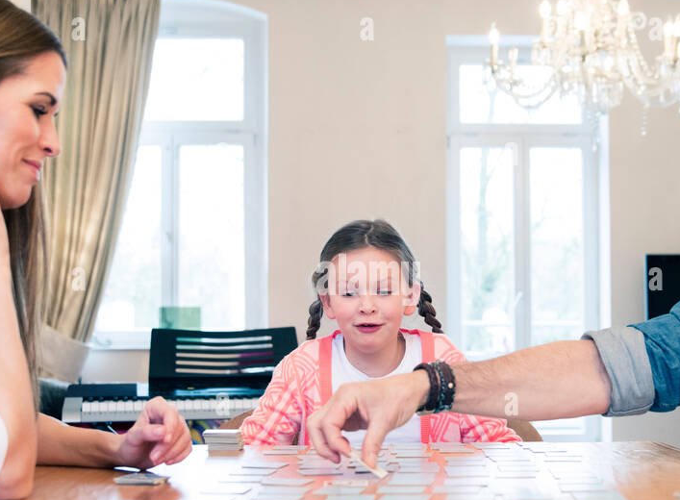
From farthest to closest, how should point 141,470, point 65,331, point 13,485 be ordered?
point 65,331 > point 141,470 > point 13,485

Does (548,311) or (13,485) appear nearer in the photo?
(13,485)

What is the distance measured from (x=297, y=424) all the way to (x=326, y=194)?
375 centimetres

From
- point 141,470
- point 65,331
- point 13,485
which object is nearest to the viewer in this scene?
point 13,485

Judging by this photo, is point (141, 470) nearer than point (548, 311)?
Yes

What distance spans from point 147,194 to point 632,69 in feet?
10.9

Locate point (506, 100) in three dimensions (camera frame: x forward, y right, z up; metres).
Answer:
(6.28, 1.17, 1.04)

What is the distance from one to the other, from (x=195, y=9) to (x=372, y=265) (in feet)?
14.0

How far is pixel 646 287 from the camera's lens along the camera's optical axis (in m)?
5.69

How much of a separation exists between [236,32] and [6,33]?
5.02 meters

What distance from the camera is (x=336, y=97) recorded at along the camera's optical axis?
5910mm

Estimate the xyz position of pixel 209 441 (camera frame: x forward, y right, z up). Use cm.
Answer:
(157, -23, -34)

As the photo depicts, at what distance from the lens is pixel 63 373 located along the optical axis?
217 inches

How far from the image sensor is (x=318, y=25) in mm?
5954

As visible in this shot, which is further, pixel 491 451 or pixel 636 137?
pixel 636 137

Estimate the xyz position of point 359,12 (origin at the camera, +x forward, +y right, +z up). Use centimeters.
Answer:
(598, 13, 156)

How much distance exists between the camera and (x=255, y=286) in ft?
19.9

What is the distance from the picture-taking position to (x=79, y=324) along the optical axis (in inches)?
222

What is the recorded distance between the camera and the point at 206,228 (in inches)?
240

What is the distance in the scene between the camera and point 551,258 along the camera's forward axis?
618cm

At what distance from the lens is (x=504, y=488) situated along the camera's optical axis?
1112mm

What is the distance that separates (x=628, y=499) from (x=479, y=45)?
18.0 ft

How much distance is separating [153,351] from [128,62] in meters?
2.45
